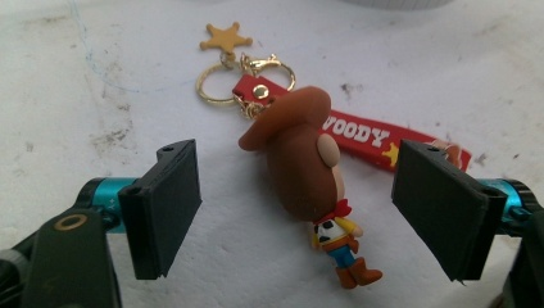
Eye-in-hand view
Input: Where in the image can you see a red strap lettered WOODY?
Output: (359, 136)
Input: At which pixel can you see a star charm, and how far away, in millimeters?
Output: (225, 40), 166 mm
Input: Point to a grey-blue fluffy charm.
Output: No grey-blue fluffy charm visible
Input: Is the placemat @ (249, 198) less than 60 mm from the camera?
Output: Not in this picture
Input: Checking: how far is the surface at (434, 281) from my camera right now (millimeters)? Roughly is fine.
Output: About 106 mm
